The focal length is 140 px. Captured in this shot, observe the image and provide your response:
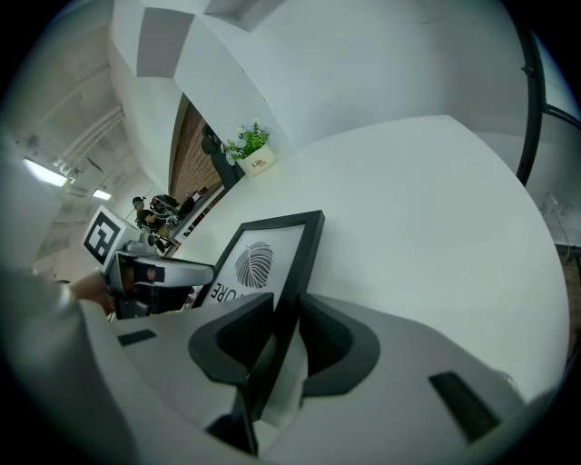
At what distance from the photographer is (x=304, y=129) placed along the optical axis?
44.2cm

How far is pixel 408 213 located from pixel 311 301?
120mm

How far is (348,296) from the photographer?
0.095 m

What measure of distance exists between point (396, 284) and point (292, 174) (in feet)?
0.983

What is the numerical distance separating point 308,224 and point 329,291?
2.78 inches

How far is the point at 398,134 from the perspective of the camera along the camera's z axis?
0.686ft

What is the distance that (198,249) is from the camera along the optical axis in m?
0.337

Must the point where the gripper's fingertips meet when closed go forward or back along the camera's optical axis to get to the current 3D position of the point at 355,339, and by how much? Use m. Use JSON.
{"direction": "back", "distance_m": 0.058}

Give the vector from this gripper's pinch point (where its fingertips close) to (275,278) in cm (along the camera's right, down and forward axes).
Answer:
(-0.8, -0.4, 2.5)

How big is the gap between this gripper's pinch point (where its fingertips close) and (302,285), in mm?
21

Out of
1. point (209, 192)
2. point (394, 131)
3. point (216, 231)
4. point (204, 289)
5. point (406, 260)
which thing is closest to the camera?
point (406, 260)

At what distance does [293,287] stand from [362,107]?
495mm

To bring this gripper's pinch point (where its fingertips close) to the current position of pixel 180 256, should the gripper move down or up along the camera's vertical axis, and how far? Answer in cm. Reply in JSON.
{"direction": "down", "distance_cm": 4.4}

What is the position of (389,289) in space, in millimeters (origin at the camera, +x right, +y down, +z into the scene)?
(72, 44, 82)

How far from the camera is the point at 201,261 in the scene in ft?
0.909

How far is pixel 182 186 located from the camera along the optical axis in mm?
2441

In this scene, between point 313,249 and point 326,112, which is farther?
point 326,112

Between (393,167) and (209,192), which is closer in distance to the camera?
(393,167)

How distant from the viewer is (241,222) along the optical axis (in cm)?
28.7

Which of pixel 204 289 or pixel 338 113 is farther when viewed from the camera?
pixel 338 113

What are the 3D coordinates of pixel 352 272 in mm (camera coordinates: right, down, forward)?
(52, 36, 106)

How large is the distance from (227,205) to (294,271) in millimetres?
410

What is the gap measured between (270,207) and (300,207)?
0.076 metres

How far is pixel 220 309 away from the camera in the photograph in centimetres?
7.1

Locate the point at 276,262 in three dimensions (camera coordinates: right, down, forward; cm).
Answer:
(-1.5, 3.6, 14.1)

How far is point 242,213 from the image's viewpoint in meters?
0.316

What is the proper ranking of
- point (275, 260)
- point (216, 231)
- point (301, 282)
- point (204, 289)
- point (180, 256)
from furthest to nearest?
1. point (180, 256)
2. point (216, 231)
3. point (204, 289)
4. point (275, 260)
5. point (301, 282)
